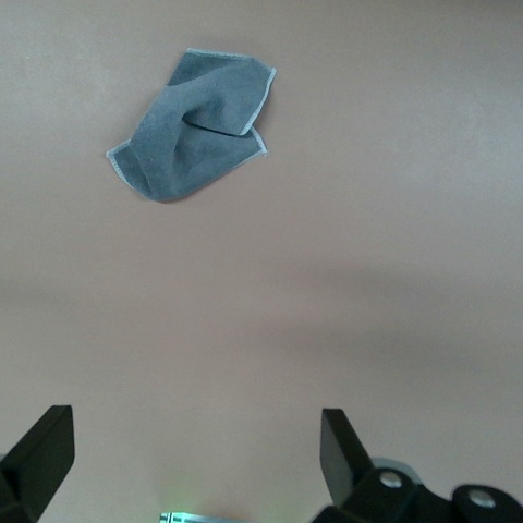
Query: if the hand moves 30 cm straight ahead, does it still fall short of the towel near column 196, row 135
Result: yes
Query: can u tell if the towel is left or right of gripper
Result: left
Query: vertical offset, wrist-cam image, gripper line to the towel
Result: 17.4 cm up
